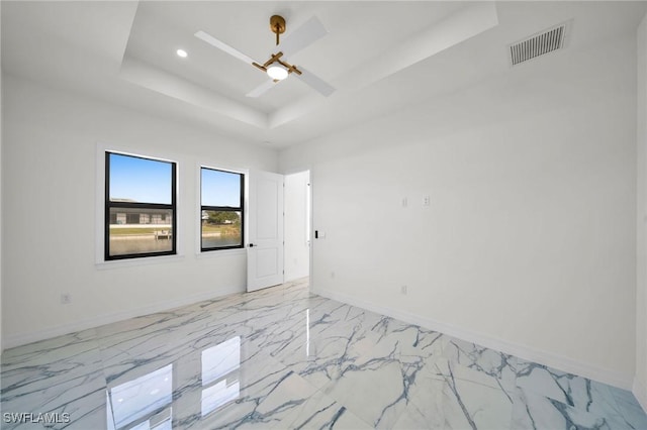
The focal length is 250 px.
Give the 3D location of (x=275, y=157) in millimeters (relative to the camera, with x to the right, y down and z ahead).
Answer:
(-966, -1148, 5074)

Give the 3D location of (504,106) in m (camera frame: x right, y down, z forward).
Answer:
(1.82, -1.09, 2.53)

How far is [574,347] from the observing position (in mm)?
2160

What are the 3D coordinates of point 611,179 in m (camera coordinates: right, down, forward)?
(2.34, -0.29, 2.05)

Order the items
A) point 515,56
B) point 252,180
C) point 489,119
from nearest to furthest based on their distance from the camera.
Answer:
point 515,56 < point 489,119 < point 252,180

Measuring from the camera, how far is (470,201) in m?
2.73

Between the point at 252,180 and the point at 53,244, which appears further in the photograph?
the point at 252,180

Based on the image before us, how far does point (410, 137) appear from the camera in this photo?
3215 millimetres

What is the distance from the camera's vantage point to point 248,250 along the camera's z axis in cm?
446

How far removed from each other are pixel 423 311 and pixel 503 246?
1.18 meters

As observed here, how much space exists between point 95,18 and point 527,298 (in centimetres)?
432

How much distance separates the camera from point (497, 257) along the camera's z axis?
256 centimetres

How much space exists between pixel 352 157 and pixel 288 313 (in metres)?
2.44

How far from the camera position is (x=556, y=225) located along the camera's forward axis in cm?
227

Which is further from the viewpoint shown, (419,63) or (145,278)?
(145,278)

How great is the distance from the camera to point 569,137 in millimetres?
2215

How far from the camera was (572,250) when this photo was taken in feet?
7.20

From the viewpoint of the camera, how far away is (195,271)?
3.92 meters

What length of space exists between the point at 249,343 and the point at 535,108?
364 cm

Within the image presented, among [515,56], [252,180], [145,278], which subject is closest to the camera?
[515,56]

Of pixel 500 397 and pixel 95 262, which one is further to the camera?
pixel 95 262

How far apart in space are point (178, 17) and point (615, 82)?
3.69 m

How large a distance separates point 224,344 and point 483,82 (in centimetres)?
386
